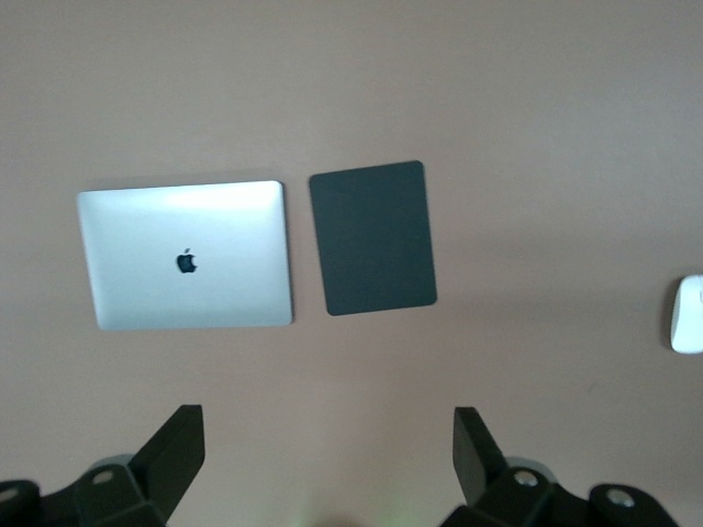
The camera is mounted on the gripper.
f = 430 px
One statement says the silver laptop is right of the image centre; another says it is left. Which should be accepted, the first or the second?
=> the second
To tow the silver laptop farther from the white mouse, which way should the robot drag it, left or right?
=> left
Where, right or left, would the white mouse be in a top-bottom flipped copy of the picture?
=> right
